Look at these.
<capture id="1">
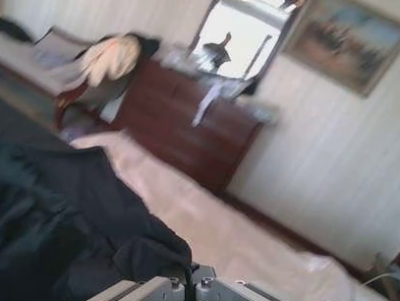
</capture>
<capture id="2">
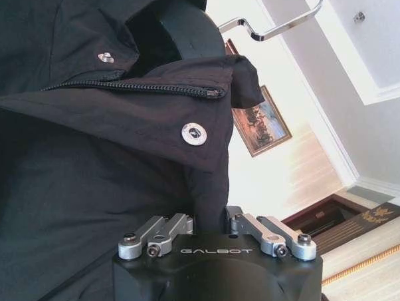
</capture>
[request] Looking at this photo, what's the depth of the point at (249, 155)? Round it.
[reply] approx. 3.7 m
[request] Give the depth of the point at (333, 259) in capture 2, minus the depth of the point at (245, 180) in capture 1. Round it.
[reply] -1.4 m
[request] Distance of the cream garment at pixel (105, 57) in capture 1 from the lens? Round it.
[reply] approx. 3.1 m
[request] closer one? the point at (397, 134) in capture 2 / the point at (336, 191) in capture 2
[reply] the point at (397, 134) in capture 2
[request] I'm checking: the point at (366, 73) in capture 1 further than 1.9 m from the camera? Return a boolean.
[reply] true
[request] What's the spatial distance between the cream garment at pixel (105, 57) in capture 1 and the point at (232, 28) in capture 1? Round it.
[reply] approx. 1.2 m
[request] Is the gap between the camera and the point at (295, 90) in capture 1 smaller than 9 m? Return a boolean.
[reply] true
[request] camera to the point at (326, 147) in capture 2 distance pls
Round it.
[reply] approx. 3.6 m
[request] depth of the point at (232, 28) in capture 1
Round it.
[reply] approx. 3.5 m
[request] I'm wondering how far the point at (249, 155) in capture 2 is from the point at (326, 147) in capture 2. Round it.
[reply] approx. 1.1 m
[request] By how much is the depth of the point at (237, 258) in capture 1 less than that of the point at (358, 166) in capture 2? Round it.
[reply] 2.1 m
